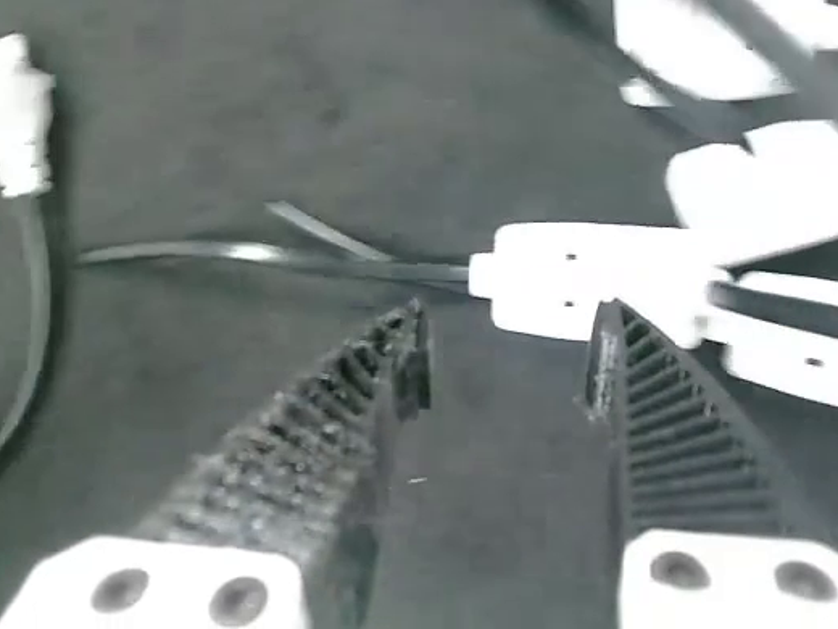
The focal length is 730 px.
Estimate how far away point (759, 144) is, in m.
0.190
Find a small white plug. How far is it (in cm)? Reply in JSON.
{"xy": [13, 89], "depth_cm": 22.3}
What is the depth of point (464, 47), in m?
0.216
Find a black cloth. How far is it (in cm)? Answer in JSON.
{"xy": [281, 24], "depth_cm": 22.4}
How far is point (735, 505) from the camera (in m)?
0.087
